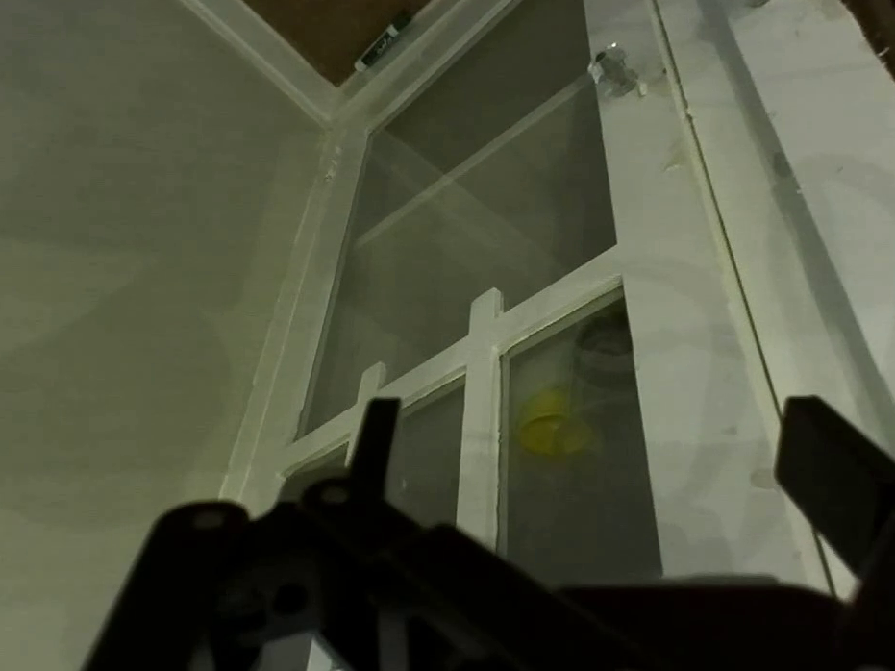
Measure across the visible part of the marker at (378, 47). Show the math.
Actual size ≈ 11.9 cm
Edge pixels: (357, 72), (408, 14)
Size in the image = √((408 − 357)² + (72 − 14)²) = 77 px
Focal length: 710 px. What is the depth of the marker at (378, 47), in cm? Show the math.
Depth = focal length × actual size ÷ size in the image = 710 × 11.9 ÷ 77 = 109.7 cm
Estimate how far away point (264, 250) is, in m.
0.883
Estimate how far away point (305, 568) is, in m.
0.113
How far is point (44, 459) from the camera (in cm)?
57.7
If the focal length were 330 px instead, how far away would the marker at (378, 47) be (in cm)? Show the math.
Depth = focal length × actual size ÷ size in the image = 330 × 11.9 ÷ 77 = 51.0 cm
